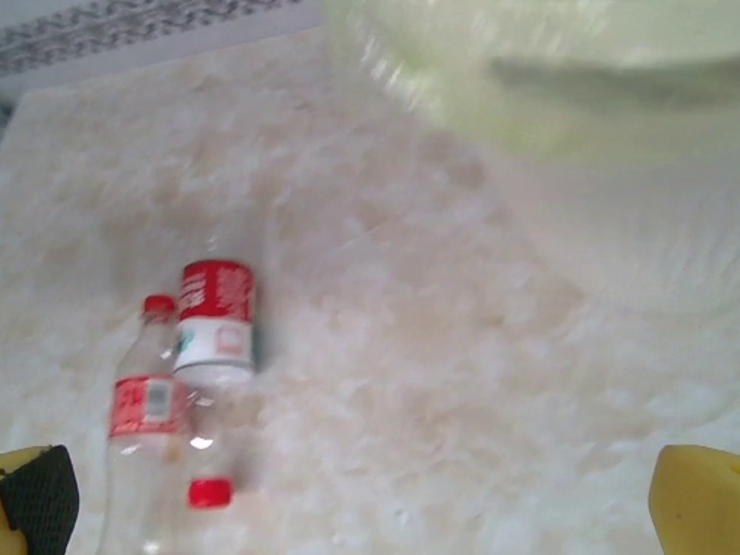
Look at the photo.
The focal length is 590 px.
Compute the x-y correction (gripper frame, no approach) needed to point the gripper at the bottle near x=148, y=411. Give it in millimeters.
Move the gripper 165 mm left and 238 mm down.
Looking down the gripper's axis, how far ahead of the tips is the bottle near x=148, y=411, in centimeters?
I'd say 29.2 cm.
